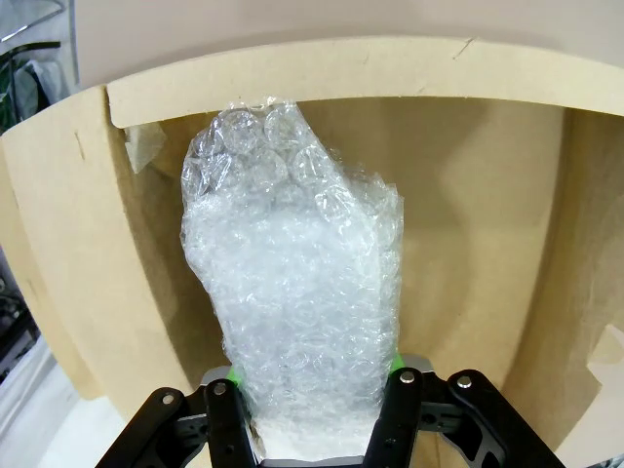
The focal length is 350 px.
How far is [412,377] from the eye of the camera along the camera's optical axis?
10.1cm

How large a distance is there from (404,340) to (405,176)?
0.108m

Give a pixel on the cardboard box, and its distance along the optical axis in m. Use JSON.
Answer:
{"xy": [468, 195], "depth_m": 0.171}

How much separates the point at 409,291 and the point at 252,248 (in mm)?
136

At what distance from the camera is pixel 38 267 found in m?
0.194

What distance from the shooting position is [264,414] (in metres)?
0.113

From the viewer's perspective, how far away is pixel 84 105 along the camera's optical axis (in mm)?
85

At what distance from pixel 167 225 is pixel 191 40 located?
10.1cm

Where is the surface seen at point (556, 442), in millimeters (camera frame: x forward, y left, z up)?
(145, -138, -116)

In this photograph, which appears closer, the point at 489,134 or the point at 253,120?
the point at 253,120

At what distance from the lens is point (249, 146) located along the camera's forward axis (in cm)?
8.1

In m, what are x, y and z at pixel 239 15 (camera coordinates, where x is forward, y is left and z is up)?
(0.145, 0.037, 0.108)

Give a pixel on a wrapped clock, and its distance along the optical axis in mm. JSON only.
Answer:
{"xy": [293, 283], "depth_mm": 91}

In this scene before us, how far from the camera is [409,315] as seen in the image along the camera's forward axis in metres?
0.209

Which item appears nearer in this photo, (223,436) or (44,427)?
(223,436)

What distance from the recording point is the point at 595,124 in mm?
122

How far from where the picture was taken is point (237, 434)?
8.1 cm

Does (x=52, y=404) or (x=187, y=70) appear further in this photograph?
(x=52, y=404)
